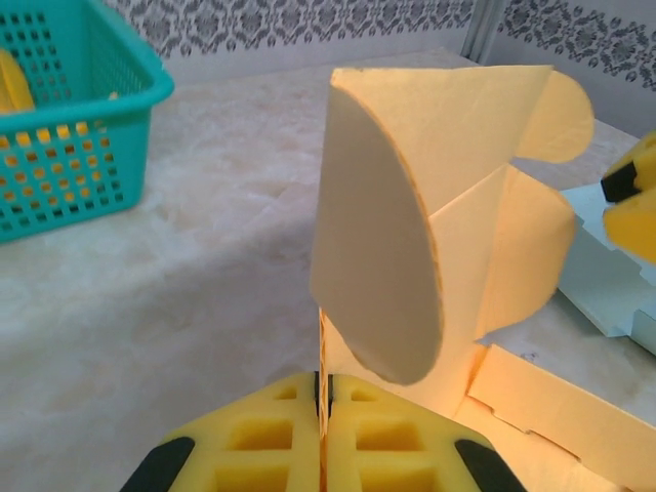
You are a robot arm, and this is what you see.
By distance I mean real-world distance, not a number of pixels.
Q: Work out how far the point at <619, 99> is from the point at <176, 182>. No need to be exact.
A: approximately 653 millimetres
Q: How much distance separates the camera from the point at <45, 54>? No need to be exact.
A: approximately 394 millimetres
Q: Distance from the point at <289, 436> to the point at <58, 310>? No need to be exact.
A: approximately 245 millimetres
